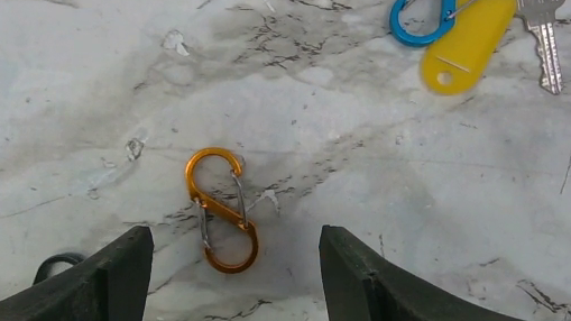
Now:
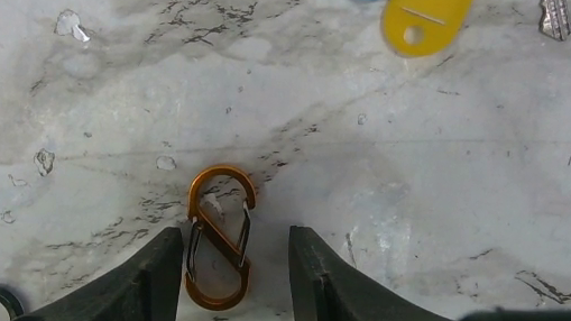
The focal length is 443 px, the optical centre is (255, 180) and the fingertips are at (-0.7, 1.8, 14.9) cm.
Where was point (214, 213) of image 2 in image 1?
[270, 206]
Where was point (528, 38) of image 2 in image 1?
[531, 90]
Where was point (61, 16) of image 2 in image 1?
[169, 34]
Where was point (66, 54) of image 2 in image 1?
[168, 64]
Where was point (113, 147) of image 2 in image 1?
[195, 143]
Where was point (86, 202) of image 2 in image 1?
[164, 187]
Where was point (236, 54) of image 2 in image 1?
[304, 78]
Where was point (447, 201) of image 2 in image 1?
[463, 214]
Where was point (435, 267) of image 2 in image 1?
[451, 270]
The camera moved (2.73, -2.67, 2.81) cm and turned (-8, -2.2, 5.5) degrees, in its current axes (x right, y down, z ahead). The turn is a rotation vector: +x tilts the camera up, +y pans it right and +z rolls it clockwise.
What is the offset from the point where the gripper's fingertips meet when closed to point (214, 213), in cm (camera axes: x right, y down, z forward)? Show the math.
Same point in image 1: (270, 206)
Lens distortion: small
Corrected for the turn = (270, 206) rotated by (8, 2.2, -5.5) degrees = (287, 142)
Parallax in x = 287 - 214 = 73 px
Pixels from centre = 287 - 255 = 32 px
Depth = (focal length * move right - pixels from centre * move ahead) / parallax = (443 * 2.73 - 32 * 2.81) / 73 = (1209.39 - 89.92) / 73 = 1119.47 / 73 = 15.3 cm
Right of the camera = (x - centre x) * depth / focal length = (214 - 255) * 15.3 / 443 = -1.4 cm
Down from the camera = (y - centre y) * depth / focal length = (213 - 180) * 15.3 / 443 = 1.1 cm
From the fingertips = (right, down, depth) - fingertips = (-1.4, 1.1, 15.3) - (-0.7, 1.8, 14.9) = (-0.7, -0.7, 0.4) cm
Would the fingertips close on that exact spot? maybe
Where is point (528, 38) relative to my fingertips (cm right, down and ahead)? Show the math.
Same point in image 1: (531, 90)
Lens distortion: small
Corrected for the turn = (531, 90) rotated by (8, 2.2, -5.5) degrees = (555, -9)
Parallax in y = -9 - 38 = -47 px
Pixels from centre = -9 - 180 = -189 px
Depth = (focal length * move down - pixels from centre * move ahead) / parallax = (443 * (-2.67) - (-189) * 2.81) / (-47) = (-1182.81 - (-531.09)) / (-47) = -651.72 / (-47) = 13.9 cm
Right of the camera = (x - centre x) * depth / focal length = (528 - 255) * 13.9 / 443 = 8.6 cm
Down from the camera = (y - centre y) * depth / focal length = (38 - 180) * 13.9 / 443 = -4.5 cm
From the fingertips = (right, down, depth) - fingertips = (8.6, -4.5, 13.9) - (-0.7, 1.8, 14.9) = (9.3, -6.3, -1.0) cm
Would the fingertips close on that exact spot? no
